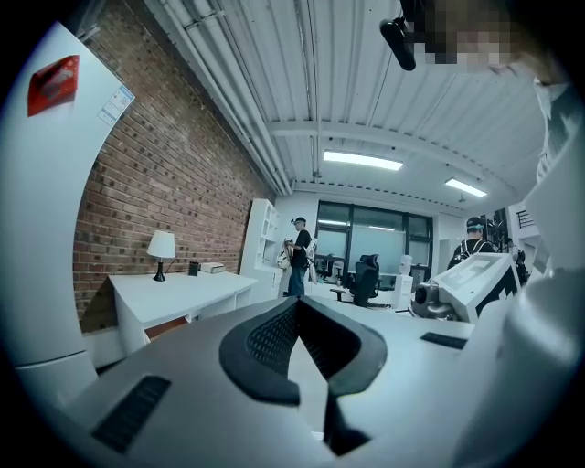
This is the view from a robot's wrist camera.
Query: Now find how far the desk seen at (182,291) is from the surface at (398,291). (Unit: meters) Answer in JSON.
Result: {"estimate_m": 3.80}
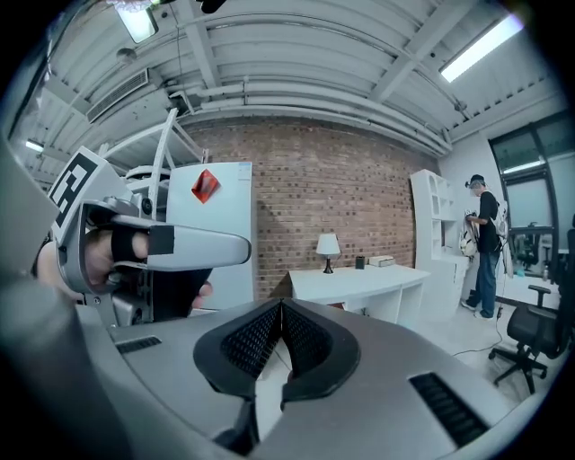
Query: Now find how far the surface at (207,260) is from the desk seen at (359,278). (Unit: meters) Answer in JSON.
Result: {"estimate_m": 1.17}
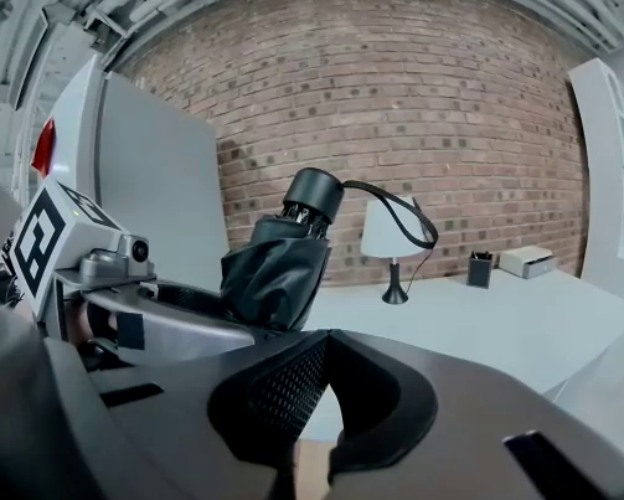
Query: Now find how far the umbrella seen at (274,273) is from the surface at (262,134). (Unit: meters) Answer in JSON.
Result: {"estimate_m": 0.80}
